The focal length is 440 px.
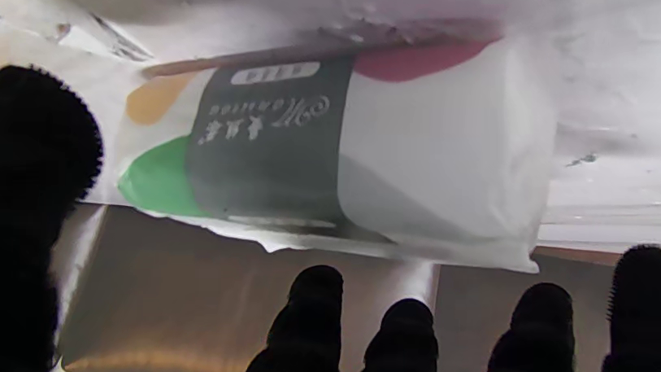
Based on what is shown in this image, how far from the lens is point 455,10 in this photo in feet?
0.280

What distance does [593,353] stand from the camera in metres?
0.389

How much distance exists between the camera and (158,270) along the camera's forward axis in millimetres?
505

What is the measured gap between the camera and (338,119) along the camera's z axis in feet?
0.283

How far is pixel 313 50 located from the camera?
110 mm

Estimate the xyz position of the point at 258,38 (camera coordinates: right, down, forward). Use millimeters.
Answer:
(-17, -36, 109)

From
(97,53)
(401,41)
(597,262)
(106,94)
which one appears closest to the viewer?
(401,41)

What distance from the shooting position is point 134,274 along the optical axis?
511 millimetres

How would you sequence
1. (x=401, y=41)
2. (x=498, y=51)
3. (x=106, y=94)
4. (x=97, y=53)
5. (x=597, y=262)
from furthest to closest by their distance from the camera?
1. (x=597, y=262)
2. (x=106, y=94)
3. (x=97, y=53)
4. (x=401, y=41)
5. (x=498, y=51)

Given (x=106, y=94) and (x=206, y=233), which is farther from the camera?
(x=206, y=233)

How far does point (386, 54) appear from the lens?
9.2 cm

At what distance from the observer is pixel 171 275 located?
50.0 centimetres

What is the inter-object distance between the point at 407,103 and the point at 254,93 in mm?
38

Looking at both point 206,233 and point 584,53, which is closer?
point 584,53

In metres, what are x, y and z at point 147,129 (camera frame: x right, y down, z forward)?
(-0.047, -0.015, 0.119)

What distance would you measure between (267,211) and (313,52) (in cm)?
4.1

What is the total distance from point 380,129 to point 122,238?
51.6 centimetres

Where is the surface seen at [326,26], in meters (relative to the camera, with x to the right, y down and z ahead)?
(-0.001, -0.035, 0.098)

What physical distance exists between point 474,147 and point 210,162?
61 millimetres

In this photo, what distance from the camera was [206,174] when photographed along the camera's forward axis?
0.355ft

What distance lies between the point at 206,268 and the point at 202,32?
1.360 feet

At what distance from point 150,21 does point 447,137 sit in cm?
7.8

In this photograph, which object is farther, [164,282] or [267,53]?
[164,282]
